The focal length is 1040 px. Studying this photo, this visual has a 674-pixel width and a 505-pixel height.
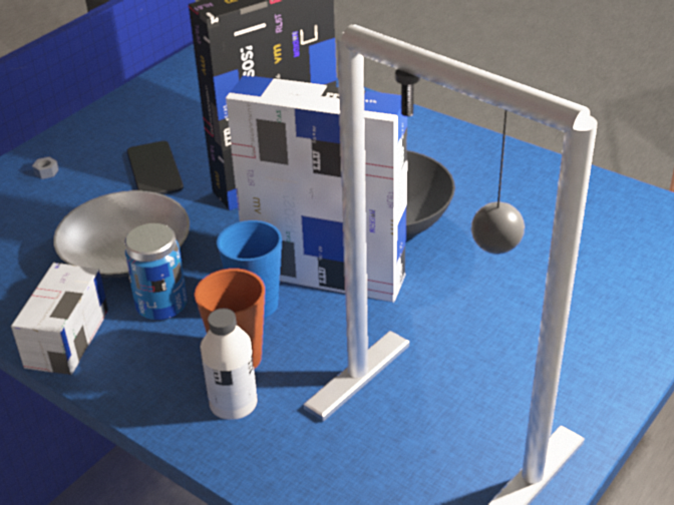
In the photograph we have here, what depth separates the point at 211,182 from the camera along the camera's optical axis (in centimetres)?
155.1

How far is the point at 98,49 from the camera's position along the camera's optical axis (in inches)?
70.90

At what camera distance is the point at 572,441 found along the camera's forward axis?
1153 millimetres

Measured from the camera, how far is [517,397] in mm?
1222

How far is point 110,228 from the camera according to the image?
1489 mm

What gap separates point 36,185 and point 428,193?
23.70 inches

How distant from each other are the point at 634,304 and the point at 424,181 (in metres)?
0.347

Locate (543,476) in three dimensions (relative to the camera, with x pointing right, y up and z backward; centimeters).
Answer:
(21.8, -23.7, -110.8)

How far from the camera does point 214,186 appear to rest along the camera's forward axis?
1545mm

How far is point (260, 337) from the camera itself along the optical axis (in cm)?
124.6

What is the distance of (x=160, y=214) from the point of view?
1.491 metres

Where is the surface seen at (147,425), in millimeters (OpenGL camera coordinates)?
(-220, -201, -1203)

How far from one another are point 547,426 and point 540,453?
0.133 feet

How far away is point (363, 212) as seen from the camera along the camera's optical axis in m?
1.089

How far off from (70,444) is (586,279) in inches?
47.78

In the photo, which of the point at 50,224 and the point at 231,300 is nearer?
the point at 231,300

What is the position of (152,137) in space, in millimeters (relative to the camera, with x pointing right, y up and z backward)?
(-300, 187, -1686)

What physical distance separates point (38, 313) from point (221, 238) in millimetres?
240

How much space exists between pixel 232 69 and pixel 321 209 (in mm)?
247
